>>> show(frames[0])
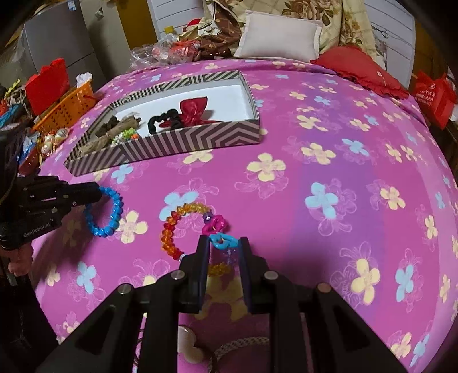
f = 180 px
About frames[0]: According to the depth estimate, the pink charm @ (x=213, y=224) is 14.9 cm from the camera.
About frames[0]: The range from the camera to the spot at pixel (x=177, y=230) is 15.6 cm.
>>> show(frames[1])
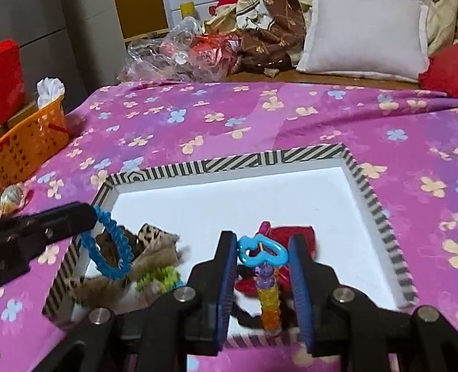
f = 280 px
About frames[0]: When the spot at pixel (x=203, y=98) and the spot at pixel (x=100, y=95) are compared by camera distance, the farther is the spot at pixel (x=100, y=95).
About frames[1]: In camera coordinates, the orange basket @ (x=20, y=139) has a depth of 49.1 cm.
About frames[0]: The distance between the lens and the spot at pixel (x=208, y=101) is 29.5 cm.
